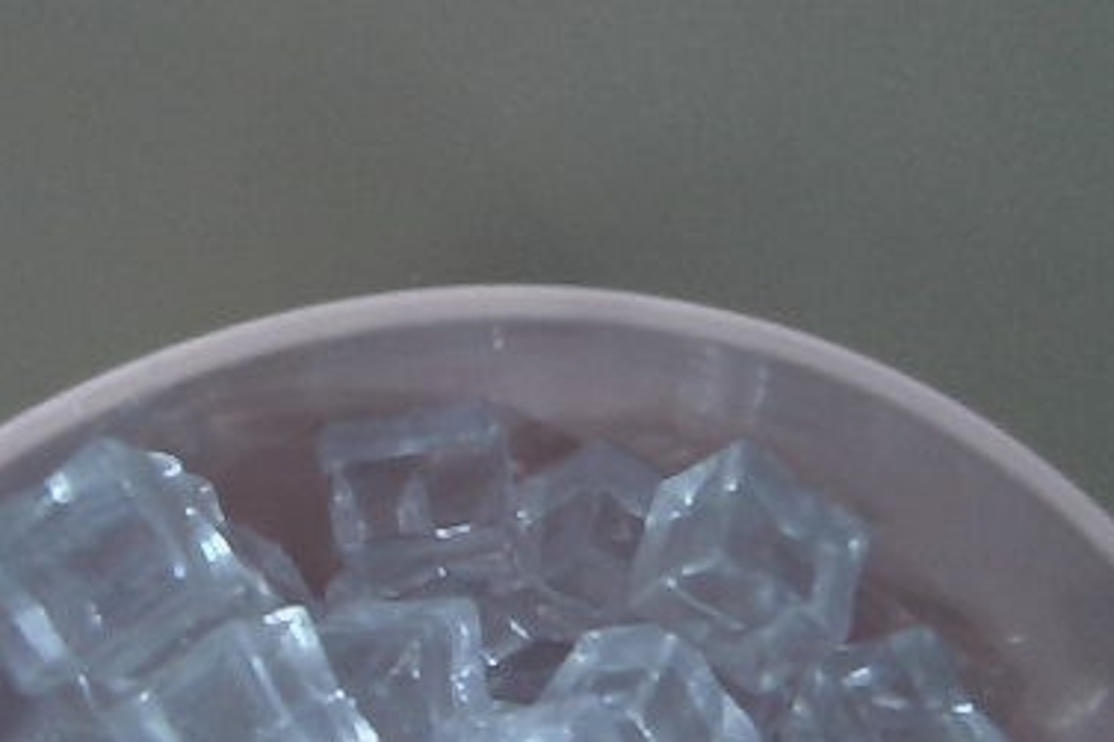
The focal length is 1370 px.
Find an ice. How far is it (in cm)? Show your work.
Position in the image: (749, 566)
Edges: (654, 500), (843, 631)
Apparent size = √((843 - 654)² + (631 - 500)²) = 230 px
True size ≈ 3.2 cm
Depth = focal length × true size / apparent size = 1370 × 3.2 / 230 = 19.1 cm
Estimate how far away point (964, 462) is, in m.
0.154
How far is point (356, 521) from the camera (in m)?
0.191
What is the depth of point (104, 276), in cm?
22.9
